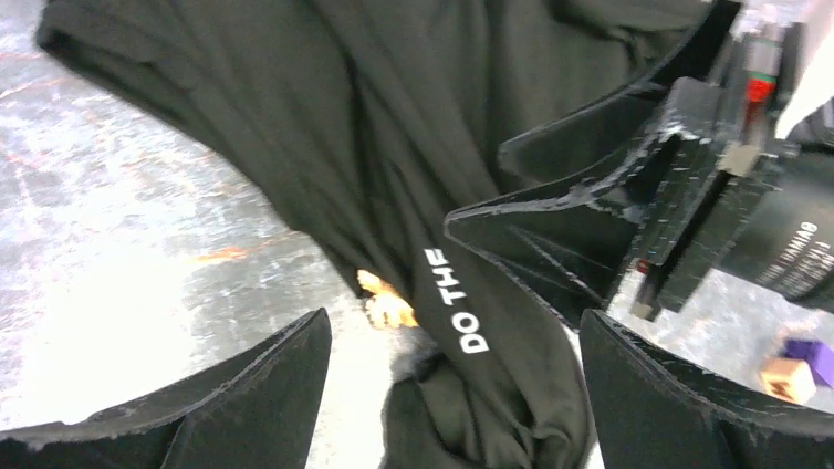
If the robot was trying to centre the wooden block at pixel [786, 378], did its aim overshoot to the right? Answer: no
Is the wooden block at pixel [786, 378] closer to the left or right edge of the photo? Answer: right
